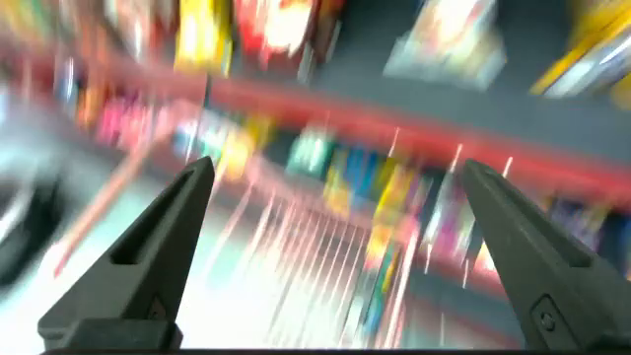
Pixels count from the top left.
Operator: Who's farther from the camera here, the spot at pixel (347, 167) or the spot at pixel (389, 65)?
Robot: the spot at pixel (347, 167)
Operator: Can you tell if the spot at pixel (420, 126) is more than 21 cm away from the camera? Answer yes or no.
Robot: yes
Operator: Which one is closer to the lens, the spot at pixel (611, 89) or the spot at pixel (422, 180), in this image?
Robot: the spot at pixel (611, 89)
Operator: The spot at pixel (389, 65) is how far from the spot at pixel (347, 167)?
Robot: about 39.2 cm
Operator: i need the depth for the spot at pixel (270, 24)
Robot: about 60.5 cm
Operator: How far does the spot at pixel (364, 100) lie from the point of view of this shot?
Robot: about 57.4 cm
